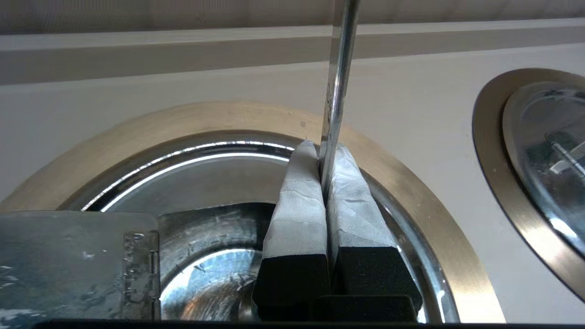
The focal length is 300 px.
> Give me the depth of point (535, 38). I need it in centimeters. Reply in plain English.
Approximately 39.5 centimeters.
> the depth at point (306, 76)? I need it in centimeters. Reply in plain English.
The depth is 28.9 centimeters.
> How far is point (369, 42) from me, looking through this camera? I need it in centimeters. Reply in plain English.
Somewhere near 31.1 centimeters.
